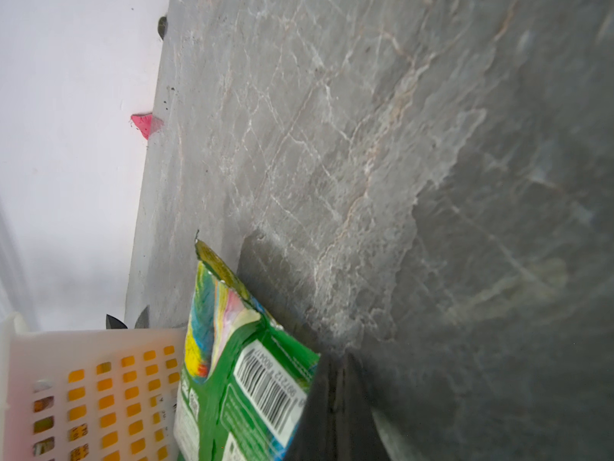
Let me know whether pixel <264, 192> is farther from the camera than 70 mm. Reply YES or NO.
YES.
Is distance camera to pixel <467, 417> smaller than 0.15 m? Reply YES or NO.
YES.
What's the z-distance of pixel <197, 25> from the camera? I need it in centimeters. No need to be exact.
Roughly 20 cm.
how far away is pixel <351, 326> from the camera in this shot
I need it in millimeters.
Roughly 95 mm.
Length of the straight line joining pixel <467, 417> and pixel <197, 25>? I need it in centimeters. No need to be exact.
Roughly 26 cm.
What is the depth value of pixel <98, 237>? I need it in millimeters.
Roughly 476 mm.
